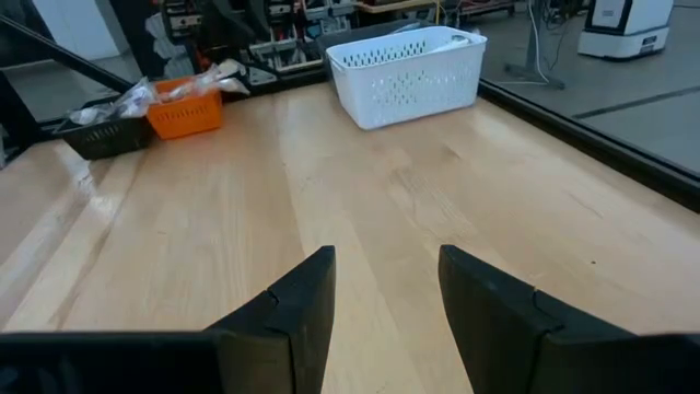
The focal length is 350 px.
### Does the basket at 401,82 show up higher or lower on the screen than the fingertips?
In the picture, the basket at 401,82 appears higher than the fingertips.

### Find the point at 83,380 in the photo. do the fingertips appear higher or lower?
The fingertips are higher in the photo.

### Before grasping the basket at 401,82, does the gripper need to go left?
Nope.

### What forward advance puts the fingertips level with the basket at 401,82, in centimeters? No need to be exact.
That'd be 37 cm.

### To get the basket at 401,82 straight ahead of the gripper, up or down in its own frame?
Move up.

